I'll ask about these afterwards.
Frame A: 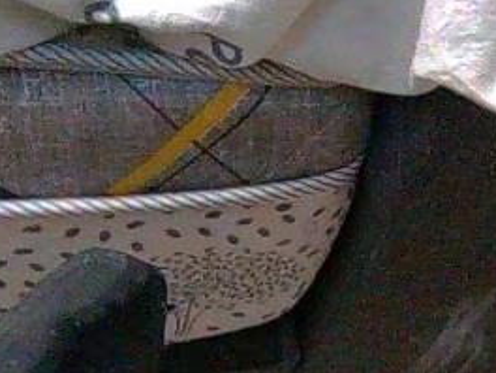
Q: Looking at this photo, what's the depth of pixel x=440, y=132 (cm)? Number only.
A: 33.8
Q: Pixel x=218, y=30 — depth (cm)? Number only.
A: 28.5
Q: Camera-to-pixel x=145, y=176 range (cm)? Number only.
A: 35.4
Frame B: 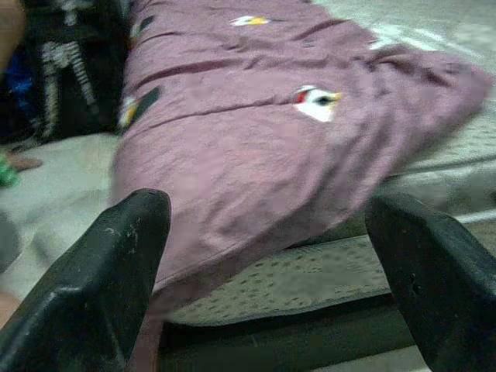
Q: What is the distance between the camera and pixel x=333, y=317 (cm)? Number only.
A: 45.7
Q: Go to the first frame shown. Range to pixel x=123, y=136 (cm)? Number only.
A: 33.6
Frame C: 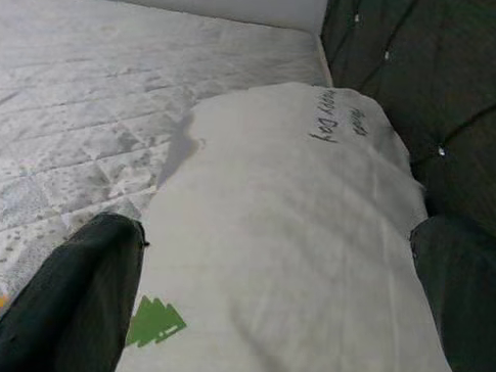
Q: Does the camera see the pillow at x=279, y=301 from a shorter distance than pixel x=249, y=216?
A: Yes.
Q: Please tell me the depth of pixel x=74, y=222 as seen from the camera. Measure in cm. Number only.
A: 55.8
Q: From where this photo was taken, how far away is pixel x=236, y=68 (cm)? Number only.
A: 105.4
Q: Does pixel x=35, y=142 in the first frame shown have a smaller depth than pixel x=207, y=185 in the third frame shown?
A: Yes.
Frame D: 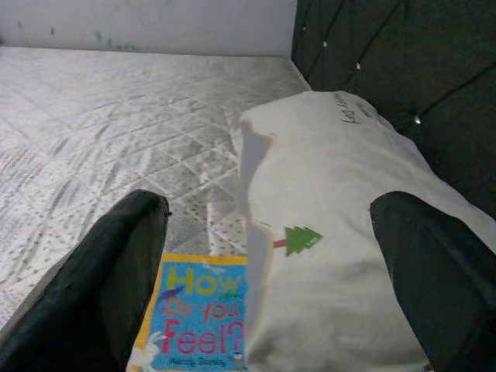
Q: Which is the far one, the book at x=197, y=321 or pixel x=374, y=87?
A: pixel x=374, y=87
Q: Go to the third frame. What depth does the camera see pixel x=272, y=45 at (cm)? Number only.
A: 121.8
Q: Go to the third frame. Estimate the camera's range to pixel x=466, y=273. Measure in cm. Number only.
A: 8.0
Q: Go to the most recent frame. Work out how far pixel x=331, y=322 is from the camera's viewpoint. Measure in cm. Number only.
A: 34.3
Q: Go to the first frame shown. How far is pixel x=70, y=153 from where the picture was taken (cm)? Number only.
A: 33.6
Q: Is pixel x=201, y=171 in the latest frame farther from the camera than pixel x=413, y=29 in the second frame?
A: No.
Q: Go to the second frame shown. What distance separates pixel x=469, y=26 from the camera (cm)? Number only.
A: 85.7
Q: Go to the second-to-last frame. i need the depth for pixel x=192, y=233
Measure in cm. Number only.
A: 36.0
